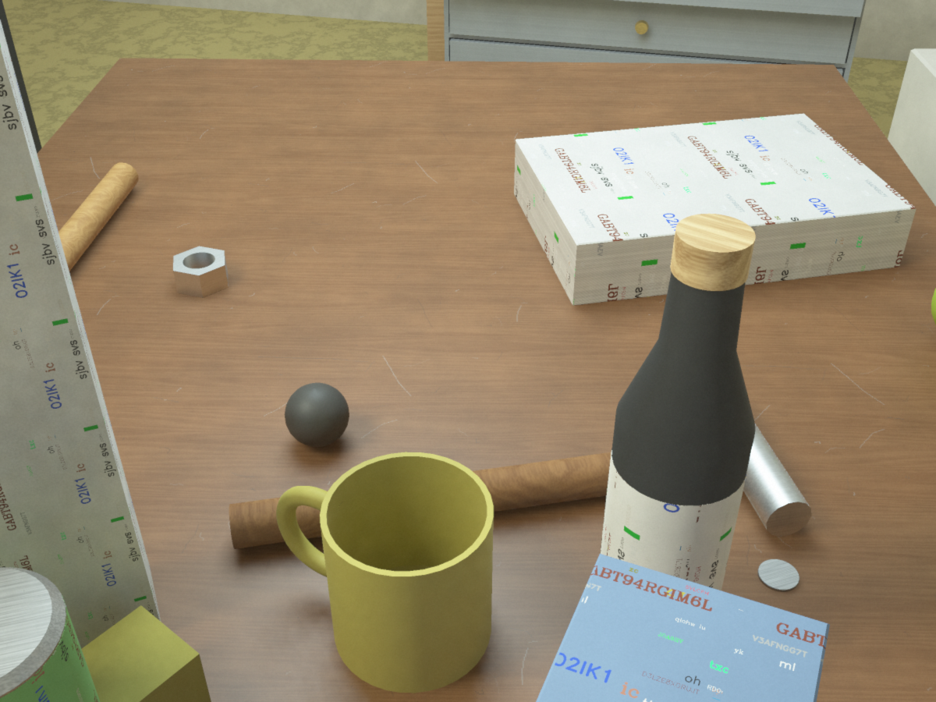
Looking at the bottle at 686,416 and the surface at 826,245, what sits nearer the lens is the bottle at 686,416.
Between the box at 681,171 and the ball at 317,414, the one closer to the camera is the ball.
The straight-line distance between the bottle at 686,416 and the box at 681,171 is 0.46 m.
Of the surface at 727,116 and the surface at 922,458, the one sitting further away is the surface at 727,116.
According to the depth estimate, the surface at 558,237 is 0.78 m from the camera.
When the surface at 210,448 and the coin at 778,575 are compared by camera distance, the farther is the surface at 210,448.
